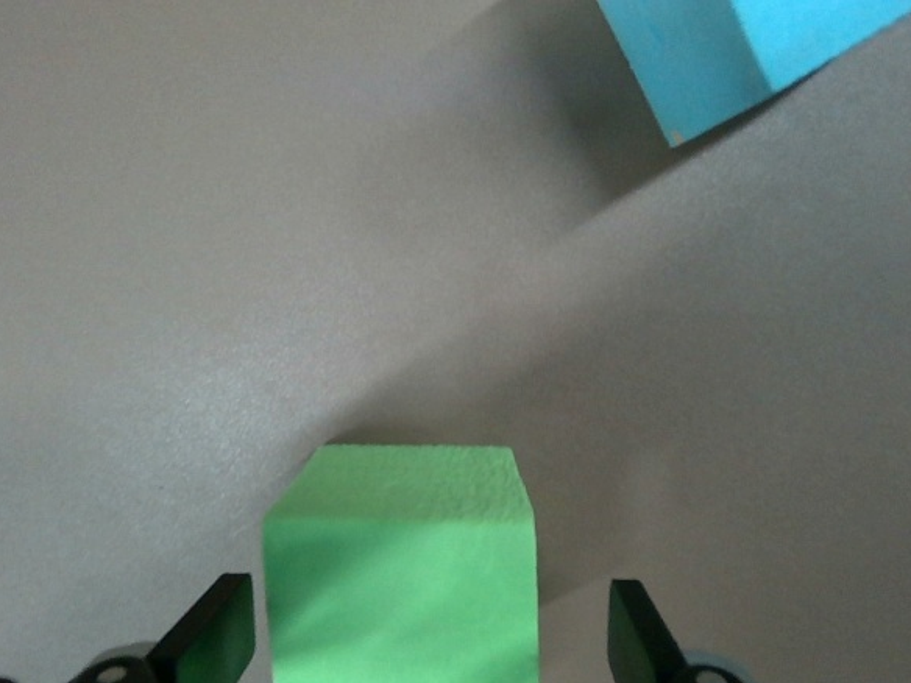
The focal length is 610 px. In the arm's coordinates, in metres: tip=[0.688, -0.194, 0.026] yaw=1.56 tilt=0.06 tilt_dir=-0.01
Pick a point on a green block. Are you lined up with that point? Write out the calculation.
Green block: at (400, 599)
Going straight down, the gripper lands at: (431, 609)
Error right in the image ≈ -0.004 m
Error up in the image ≈ 0.020 m
Image right, in the arm's axes = (cos(yaw), sin(yaw)) = (cos(1.56), sin(1.56)) = (0.011, 1.000)
Image up, in the arm's axes = (-sin(yaw), cos(yaw)) = (-1.000, 0.011)
Move = error right * image right + error up * image up = -0.004 * (0.011, 1.000) + 0.020 * (-1.000, 0.011) = (-0.020, -0.004) m
New position = tip + move = (0.688, -0.194) + (-0.020, -0.004) = (0.668, -0.198) m
Length of the move = sqrt((-0.020)^2 + (-0.004)^2) = 0.02040 m
Lined up (within 0.02 m)? 0.02040 >= 0.02, so no
